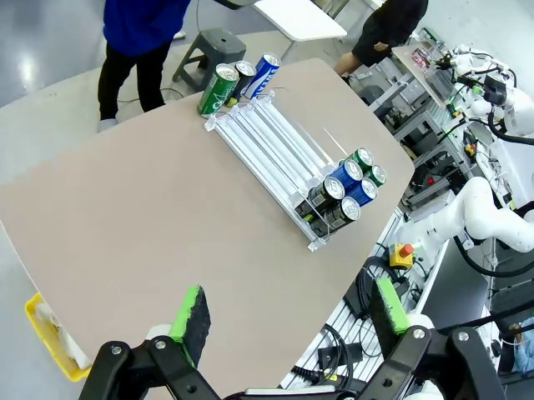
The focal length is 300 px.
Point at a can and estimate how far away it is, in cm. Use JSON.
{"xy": [223, 82], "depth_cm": 59.3}
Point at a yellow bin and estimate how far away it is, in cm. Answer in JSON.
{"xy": [47, 331], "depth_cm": 93.5}
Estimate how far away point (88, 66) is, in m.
1.61
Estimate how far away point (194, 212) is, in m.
0.57
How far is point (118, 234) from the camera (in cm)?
47.8
